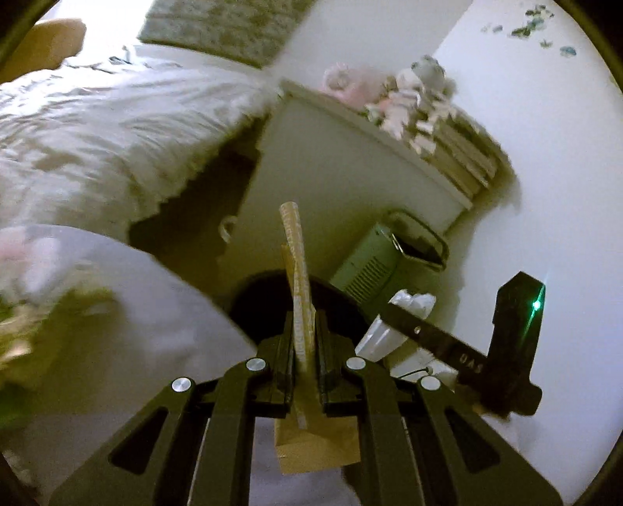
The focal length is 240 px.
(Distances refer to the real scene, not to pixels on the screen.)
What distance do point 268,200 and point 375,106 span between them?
77.8 cm

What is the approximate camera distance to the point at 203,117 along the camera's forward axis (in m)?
0.769

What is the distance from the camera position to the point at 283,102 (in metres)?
0.418

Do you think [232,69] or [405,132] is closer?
[405,132]

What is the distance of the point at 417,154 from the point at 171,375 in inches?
23.07

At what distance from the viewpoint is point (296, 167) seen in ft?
1.691

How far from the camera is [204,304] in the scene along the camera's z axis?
0.671ft

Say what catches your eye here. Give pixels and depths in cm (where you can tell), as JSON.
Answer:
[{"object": "white cabinet", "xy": [331, 167], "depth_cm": 51.2}, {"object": "pale green ribbed appliance", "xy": [374, 265], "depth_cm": 51.3}, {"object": "grey cloth", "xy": [136, 311], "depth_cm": 15.5}, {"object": "bed", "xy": [97, 129]}, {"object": "pouch", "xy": [413, 304]}]

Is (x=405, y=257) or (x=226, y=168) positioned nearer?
(x=405, y=257)

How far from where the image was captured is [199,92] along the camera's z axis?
35.30 inches

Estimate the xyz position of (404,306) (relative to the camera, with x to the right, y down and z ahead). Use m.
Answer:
(0.081, 0.038, 0.183)

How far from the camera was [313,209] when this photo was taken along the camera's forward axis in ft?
1.920

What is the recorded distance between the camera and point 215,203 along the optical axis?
1.155m

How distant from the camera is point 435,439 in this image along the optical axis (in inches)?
1.81

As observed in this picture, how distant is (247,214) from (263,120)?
1072mm

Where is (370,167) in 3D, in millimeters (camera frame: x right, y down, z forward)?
(146, -212, 505)

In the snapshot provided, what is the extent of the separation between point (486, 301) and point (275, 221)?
22.93 inches

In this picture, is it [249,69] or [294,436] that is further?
[249,69]
